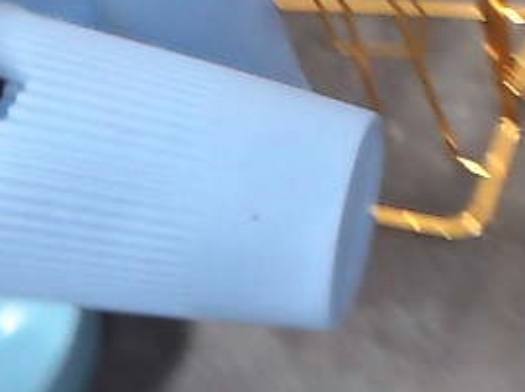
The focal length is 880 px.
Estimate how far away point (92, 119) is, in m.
0.210
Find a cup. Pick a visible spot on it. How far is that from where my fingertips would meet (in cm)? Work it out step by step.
Where the fingertips would meet: at (260, 370), depth ≈ 12.3 cm
Cup: at (145, 180), depth ≈ 21.1 cm
Forward = object depth − fingertip depth = 21.1 − 12.3 = 8.8 cm
Right of the fingertips ≈ -2.7 cm
Down from the fingertips ≈ -2.5 cm
Distance = √(forward² + right² + down²) = √(8.8² + (-2.7)² + (-2.5)²) = 9.5 cm
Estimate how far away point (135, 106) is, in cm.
21.4
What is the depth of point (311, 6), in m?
0.472
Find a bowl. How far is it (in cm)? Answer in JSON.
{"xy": [14, 357], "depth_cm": 39.1}
